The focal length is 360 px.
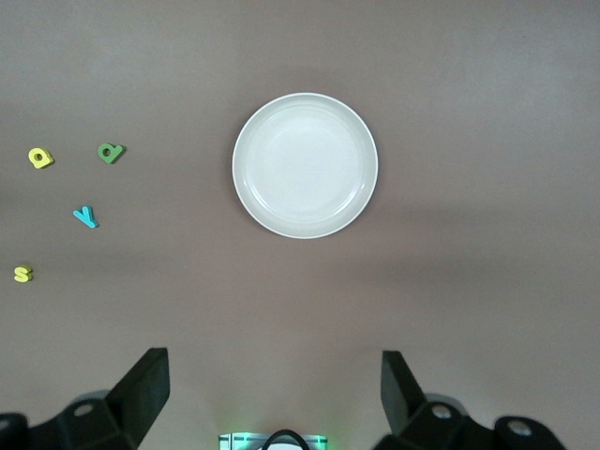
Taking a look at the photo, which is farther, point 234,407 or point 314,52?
point 234,407

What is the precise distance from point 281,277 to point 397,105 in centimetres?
30.2

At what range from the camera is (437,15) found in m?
0.47

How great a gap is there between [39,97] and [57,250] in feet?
0.72

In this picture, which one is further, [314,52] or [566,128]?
[566,128]

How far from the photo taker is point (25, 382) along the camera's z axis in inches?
23.82

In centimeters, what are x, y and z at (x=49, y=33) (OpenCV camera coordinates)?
(-32.4, -24.8, 46.1)

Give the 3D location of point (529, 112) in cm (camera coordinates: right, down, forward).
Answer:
(31.7, -15.9, 50.3)

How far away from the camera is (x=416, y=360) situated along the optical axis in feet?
1.99

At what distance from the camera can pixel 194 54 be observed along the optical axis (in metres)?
0.47

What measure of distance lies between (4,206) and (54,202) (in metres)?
0.07

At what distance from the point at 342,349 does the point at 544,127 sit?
0.45 meters

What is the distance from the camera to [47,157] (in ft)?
1.63

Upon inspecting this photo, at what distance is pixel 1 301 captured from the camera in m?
0.56

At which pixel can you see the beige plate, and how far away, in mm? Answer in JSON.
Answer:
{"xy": [304, 165], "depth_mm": 512}

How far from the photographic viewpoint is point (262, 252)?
1.807 ft

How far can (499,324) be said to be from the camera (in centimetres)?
59.2

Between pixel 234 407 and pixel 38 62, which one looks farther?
pixel 234 407
